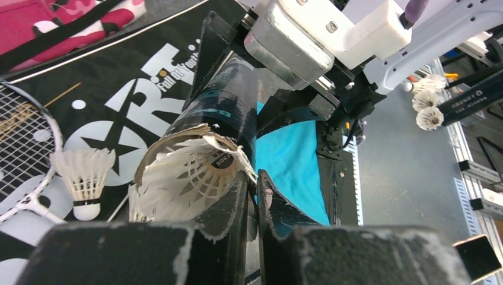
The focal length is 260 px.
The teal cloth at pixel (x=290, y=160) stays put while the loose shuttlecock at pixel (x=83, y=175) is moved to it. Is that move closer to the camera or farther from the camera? Farther
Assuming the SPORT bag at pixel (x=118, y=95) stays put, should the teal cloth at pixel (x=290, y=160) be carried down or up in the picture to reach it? Up
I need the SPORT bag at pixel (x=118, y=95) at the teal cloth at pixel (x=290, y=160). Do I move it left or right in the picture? Right
